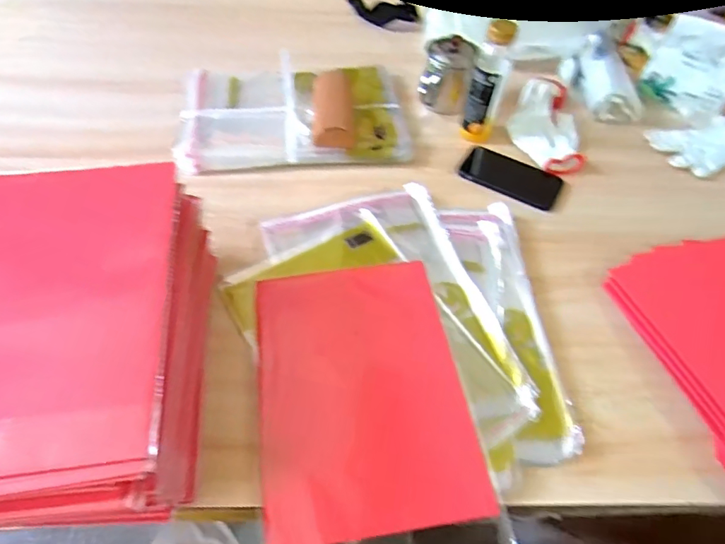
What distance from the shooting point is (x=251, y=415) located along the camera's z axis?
1.623ft

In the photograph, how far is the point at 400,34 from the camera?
3.144 feet

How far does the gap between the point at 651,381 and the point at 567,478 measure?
0.169 meters

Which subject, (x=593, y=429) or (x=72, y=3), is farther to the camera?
(x=72, y=3)

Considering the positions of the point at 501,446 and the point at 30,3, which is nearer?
the point at 501,446

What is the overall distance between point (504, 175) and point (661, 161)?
24.0 centimetres

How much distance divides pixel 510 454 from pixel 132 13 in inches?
40.02

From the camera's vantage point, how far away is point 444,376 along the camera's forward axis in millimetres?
537

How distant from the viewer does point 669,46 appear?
0.823 metres

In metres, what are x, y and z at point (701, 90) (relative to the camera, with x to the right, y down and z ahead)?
(0.550, -0.296, 0.797)

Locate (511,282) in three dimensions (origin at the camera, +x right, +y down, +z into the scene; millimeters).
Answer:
(184, 13, 604)

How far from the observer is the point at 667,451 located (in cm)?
49.7

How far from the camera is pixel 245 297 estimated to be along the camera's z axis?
57.4 cm

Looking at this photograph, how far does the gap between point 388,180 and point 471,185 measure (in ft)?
0.397

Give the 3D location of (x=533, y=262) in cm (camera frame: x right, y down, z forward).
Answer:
(22.5, -1.3, 64.7)

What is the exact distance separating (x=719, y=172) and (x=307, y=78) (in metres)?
0.676

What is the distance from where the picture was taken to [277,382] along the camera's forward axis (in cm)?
52.8

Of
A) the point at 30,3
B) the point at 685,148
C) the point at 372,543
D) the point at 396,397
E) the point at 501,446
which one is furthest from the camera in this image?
the point at 30,3

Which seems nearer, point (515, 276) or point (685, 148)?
point (515, 276)

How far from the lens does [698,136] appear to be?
0.790m

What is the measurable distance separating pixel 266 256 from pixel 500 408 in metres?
0.332

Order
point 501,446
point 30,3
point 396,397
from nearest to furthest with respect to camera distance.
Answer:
1. point 501,446
2. point 396,397
3. point 30,3

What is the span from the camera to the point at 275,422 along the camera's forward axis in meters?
0.512
